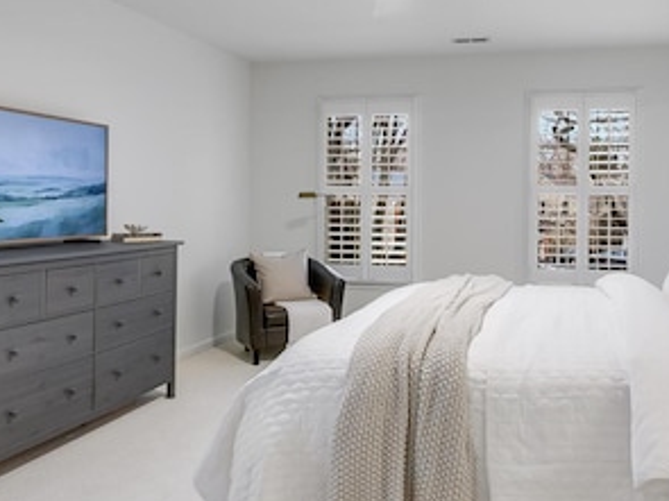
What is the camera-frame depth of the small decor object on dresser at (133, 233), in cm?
443.4
